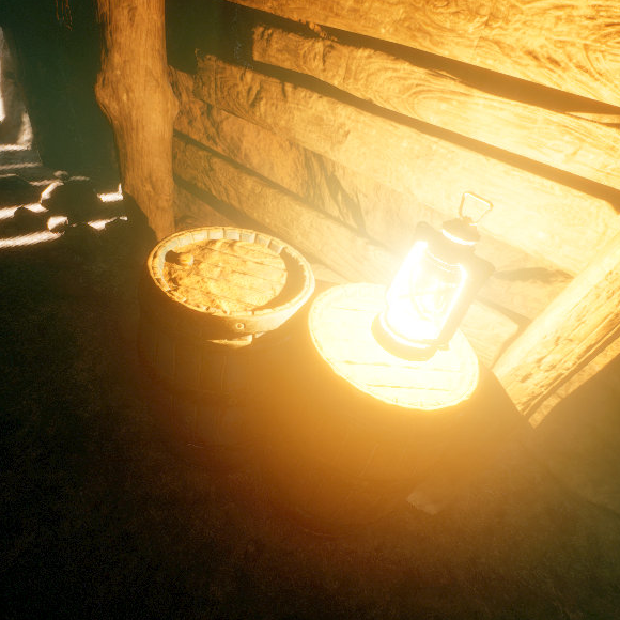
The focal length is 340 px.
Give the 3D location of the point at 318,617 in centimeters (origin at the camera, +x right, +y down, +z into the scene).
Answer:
(3, 131, 141)

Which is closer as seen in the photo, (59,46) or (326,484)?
(326,484)

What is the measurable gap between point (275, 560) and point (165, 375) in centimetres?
103

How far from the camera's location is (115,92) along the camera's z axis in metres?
2.04

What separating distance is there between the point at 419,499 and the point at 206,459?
114 centimetres

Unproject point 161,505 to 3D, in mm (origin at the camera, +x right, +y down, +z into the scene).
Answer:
(-661, 872, 1486)

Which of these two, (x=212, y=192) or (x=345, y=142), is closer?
(x=345, y=142)

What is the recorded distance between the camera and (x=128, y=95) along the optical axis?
6.74 feet

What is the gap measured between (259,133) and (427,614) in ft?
10.1

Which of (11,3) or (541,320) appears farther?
(11,3)

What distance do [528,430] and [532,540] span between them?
637 millimetres

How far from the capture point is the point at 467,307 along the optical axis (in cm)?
99

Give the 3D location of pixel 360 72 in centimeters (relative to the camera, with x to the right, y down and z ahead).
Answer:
(21, -100, 149)

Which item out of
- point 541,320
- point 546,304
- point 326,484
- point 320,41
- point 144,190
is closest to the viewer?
point 326,484

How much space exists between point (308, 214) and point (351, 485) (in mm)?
1384

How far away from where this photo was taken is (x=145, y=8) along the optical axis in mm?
1870

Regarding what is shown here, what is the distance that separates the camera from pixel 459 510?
1867mm

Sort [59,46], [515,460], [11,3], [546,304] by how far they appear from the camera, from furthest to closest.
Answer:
[59,46]
[11,3]
[515,460]
[546,304]

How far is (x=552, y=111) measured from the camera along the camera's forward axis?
1.16 m

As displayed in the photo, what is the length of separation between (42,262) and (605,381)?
366 centimetres

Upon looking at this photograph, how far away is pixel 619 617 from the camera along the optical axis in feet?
5.35

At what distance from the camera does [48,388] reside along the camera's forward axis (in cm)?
171

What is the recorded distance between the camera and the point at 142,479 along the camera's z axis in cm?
152
